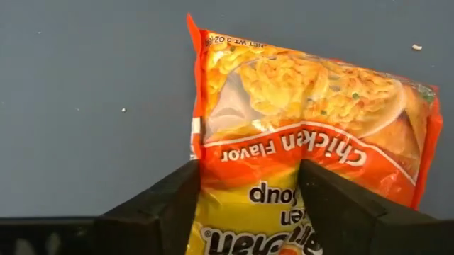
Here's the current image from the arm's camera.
Robot: what's my move to the orange-red Maruchan packet located at (x=292, y=105) in my own frame, on all axes (cm)? Return JSON. Use signs: + is left and up and forward.
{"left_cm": -1.7, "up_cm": 3.2, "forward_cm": -0.2}
